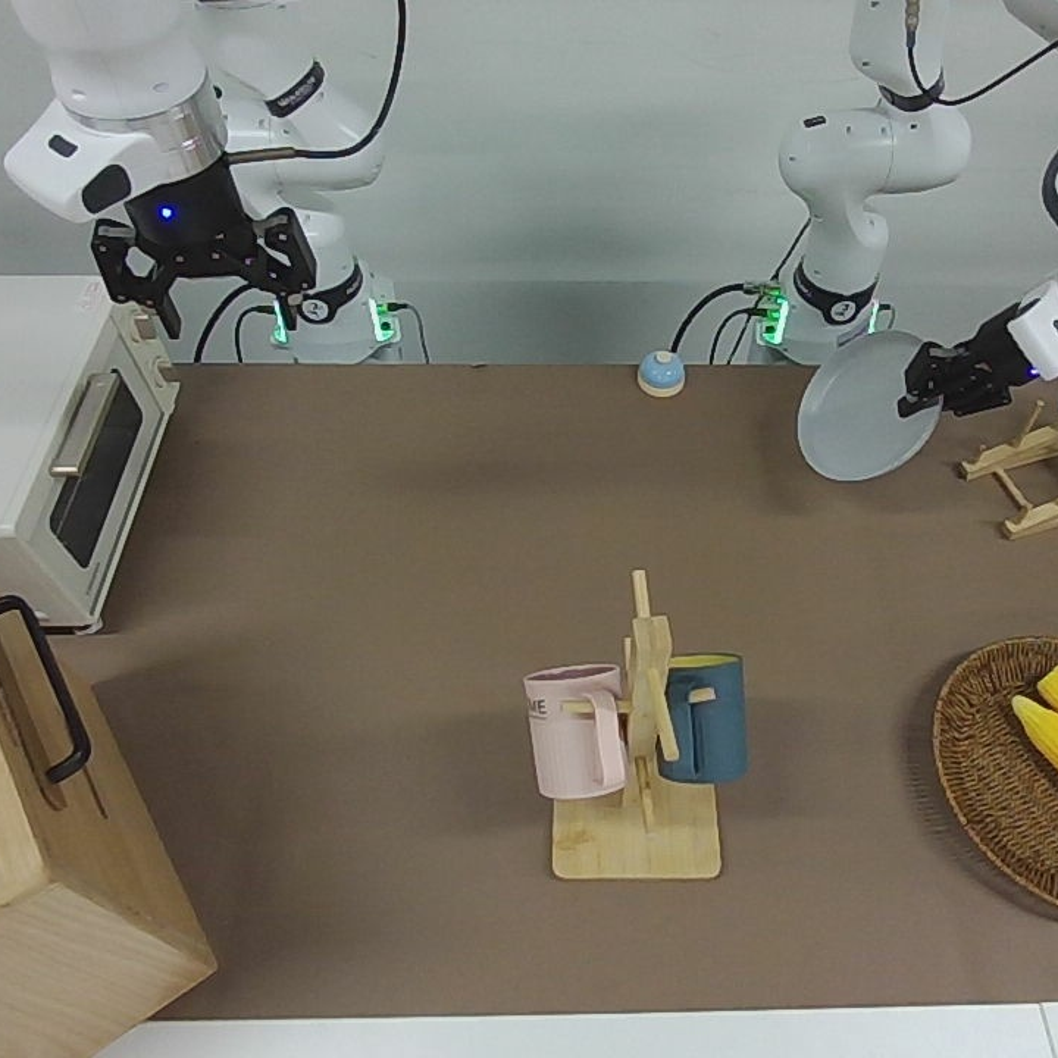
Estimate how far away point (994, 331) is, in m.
0.881
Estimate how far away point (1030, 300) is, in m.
0.836
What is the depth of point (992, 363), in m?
0.886
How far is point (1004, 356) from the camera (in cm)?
87.6
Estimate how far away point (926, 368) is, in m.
0.918
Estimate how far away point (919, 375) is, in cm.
93.1
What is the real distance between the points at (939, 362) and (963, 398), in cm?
6.4
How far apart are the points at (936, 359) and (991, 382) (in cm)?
6.8
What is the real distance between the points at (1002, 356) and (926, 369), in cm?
7.2
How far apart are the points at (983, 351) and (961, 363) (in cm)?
2.7
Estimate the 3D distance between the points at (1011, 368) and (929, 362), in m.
0.077
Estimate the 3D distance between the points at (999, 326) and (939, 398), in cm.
11.9
